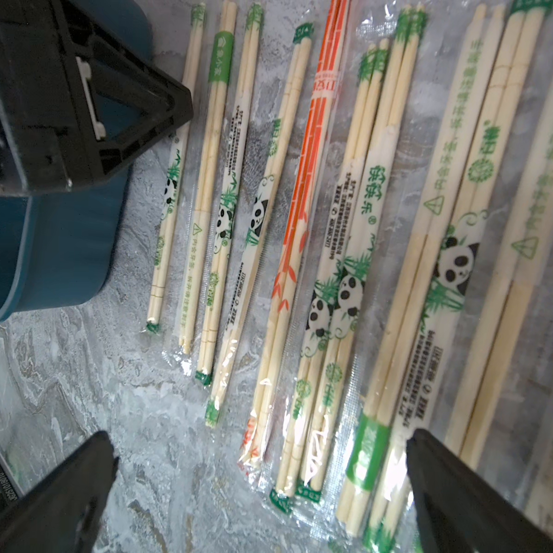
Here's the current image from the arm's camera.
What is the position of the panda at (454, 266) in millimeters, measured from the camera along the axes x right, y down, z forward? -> (70, -3, 115)
